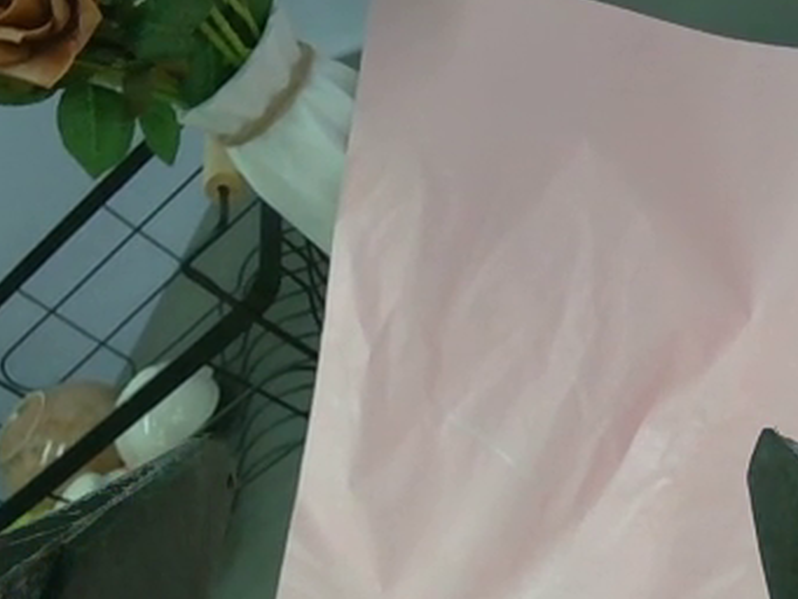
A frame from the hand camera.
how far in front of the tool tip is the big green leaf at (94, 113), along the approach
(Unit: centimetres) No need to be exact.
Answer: ~23 centimetres
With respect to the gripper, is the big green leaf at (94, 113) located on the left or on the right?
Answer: left
